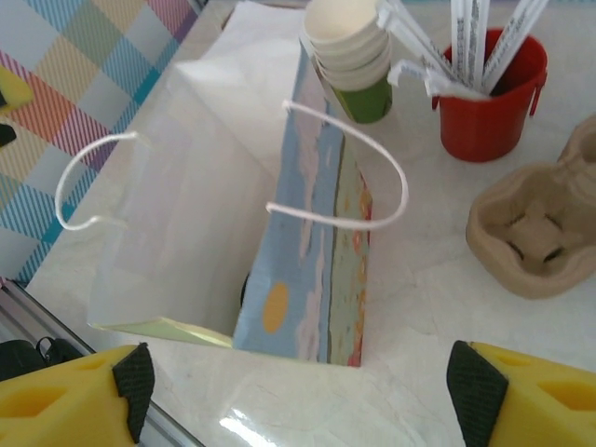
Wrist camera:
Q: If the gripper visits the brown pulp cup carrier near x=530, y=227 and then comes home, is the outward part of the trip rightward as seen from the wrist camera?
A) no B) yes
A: B
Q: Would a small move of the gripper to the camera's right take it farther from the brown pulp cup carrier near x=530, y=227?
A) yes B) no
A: B
